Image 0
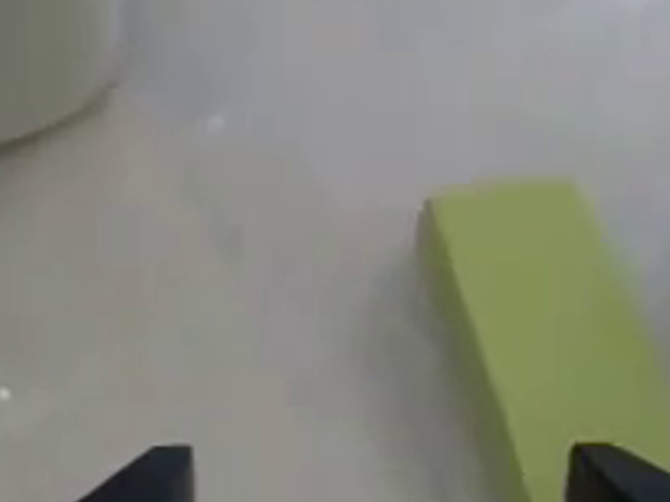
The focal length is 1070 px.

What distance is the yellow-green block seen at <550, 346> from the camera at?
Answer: ~18.0 cm
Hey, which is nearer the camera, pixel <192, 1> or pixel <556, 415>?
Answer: Pixel <556, 415>
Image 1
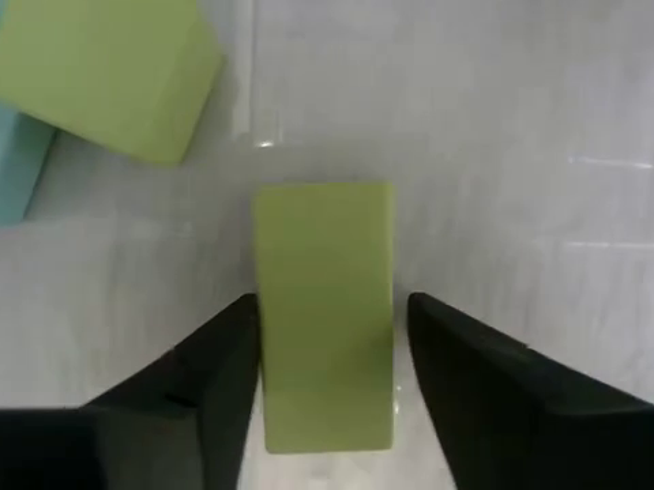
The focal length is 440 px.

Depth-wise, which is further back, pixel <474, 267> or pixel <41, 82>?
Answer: Pixel <474, 267>
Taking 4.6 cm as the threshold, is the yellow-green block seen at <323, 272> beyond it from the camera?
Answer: Yep
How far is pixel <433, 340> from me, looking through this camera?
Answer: ~9.3 cm
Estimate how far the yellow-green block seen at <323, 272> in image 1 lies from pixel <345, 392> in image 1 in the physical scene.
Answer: ~2.7 cm
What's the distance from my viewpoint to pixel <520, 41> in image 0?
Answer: ~23.7 cm
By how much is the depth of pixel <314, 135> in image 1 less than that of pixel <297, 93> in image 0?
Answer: 11.7 cm
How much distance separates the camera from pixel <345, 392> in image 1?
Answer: ~9.7 cm
